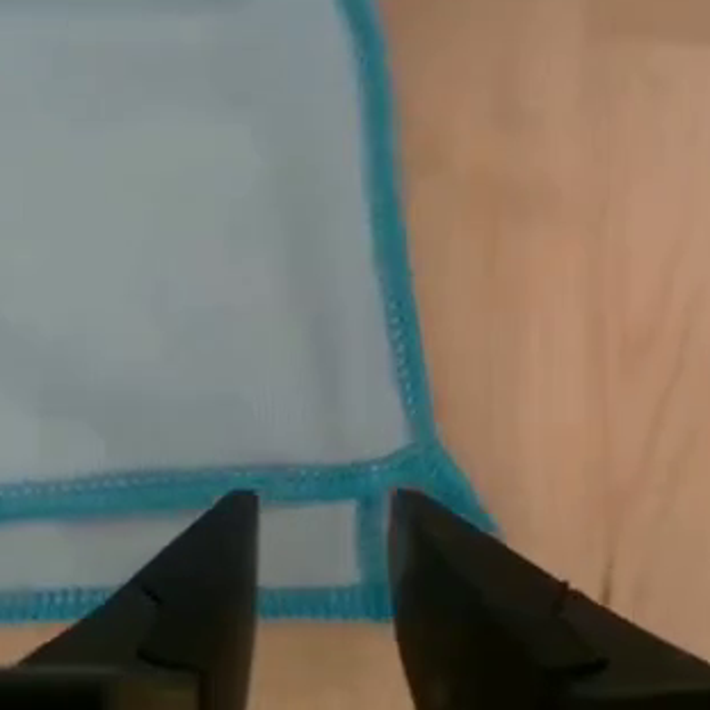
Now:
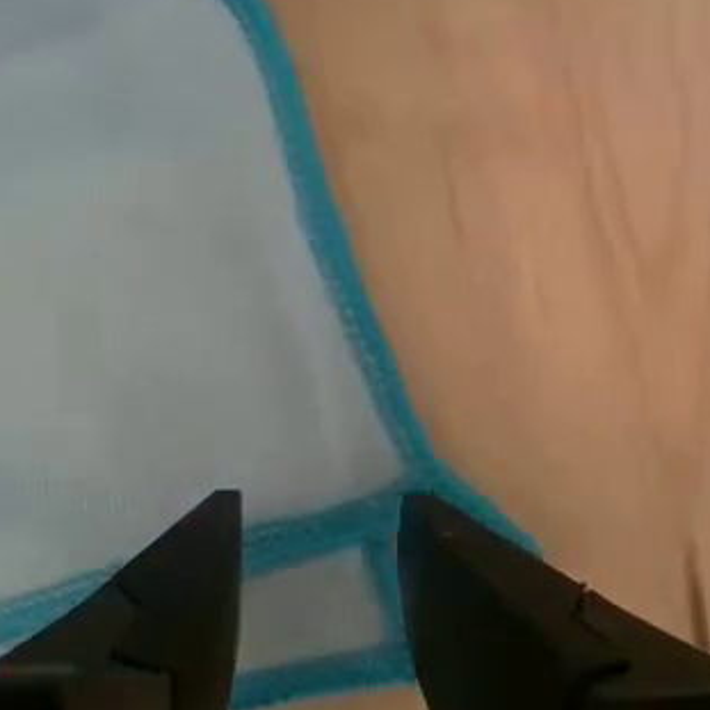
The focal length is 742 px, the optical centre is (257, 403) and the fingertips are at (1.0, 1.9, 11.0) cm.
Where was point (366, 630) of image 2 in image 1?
[349, 571]
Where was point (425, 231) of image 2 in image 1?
[465, 261]
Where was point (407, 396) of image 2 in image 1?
[426, 384]
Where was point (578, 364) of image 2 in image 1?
[560, 399]
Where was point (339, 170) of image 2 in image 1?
[408, 192]
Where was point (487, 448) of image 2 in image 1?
[476, 443]
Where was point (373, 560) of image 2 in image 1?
[364, 516]
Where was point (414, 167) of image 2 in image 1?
[467, 207]
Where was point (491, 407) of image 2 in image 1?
[486, 411]
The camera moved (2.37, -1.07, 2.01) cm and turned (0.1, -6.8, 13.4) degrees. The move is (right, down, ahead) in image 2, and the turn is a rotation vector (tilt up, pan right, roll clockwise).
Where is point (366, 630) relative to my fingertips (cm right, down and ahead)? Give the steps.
Match in image 1: (349, 571)
Lens distortion: small
With the camera's turn undone = (349, 571) rotated by (-0.1, 6.8, -13.4) degrees = (477, 540)
Disparity in x = 477 - 366 = 111 px
Pixels from centre = 477 - 257 = 220 px
Depth = (focal length * move right - pixels from centre * move ahead) / disparity = (742 * 2.37 - 220 * 2.01) / 111 = (1758.54 - 442.2) / 111 = 1316.34 / 111 = 11.9 cm
Right of the camera = (x - centre x) * depth / focal length = (366 - 257) * 11.9 / 742 = 1.7 cm
Down from the camera = (y - centre y) * depth / focal length = (630 - 403) * 11.9 / 742 = 3.6 cm
Offset = (right, down, depth) - fingertips = (1.7, 3.6, 11.9) - (1.0, 1.9, 11.0) = (0.7, 1.7, 0.9) cm
Would closing now pinch that exact spot? no
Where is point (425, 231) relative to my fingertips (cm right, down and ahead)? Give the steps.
Match in image 1: (465, 261)
Lens distortion: small
With the camera's turn undone = (465, 261) rotated by (-0.1, 6.8, -13.4) degrees = (522, 200)
Disparity in x = 522 - 425 = 97 px
Pixels from centre = 522 - 257 = 265 px
Depth = (focal length * move right - pixels from centre * move ahead) / disparity = (742 * 2.37 - 265 * 2.01) / 97 = (1758.54 - 532.65) / 97 = 1225.89 / 97 = 12.6 cm
Right of the camera = (x - centre x) * depth / focal length = (425 - 257) * 12.6 / 742 = 2.9 cm
Down from the camera = (y - centre y) * depth / focal length = (231 - 403) * 12.6 / 742 = -2.9 cm
Offset = (right, down, depth) - fingertips = (2.9, -2.9, 12.6) - (1.0, 1.9, 11.0) = (1.9, -4.8, 1.6) cm
Would closing now pinch that exact spot? no
